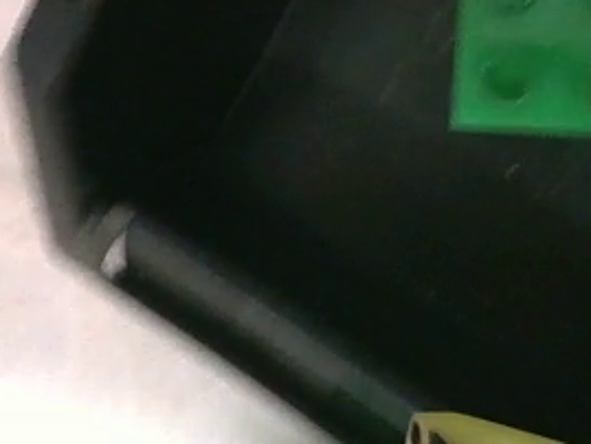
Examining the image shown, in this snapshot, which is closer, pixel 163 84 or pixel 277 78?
pixel 163 84

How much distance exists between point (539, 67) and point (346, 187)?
0.154 ft

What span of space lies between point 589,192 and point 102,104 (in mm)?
94

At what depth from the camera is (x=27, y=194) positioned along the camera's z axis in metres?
0.199

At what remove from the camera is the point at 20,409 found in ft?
0.678

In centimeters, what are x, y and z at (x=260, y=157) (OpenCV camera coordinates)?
(-0.8, -1.4, 18.4)

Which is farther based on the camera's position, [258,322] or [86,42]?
[258,322]

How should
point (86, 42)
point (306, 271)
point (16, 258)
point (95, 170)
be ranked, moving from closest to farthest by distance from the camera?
point (86, 42) < point (95, 170) < point (306, 271) < point (16, 258)

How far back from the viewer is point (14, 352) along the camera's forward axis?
205 mm

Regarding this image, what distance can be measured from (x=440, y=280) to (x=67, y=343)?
8.6 centimetres

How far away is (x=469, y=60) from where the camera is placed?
0.151 meters

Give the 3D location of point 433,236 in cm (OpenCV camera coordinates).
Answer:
(2.6, 0.2, 17.9)

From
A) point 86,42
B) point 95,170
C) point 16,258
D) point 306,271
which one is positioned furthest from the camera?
point 16,258

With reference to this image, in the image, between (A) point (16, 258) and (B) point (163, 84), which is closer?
(B) point (163, 84)

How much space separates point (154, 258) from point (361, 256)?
49 mm

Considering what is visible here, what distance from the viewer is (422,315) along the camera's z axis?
0.179 meters

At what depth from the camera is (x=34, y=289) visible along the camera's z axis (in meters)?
0.202

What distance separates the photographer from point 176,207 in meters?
0.158

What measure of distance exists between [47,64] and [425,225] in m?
0.092

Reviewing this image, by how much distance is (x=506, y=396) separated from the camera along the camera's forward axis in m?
0.176

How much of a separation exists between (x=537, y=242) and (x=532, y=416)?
0.106ft

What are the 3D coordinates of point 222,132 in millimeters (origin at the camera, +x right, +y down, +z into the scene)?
(-16, -19, 184)

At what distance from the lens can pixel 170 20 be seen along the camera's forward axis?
0.134m
